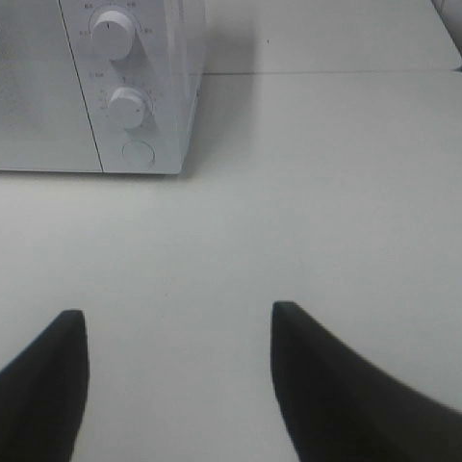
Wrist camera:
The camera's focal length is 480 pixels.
[INFO] distance, fingertips to the microwave at (7, 87) (millimeters): 434
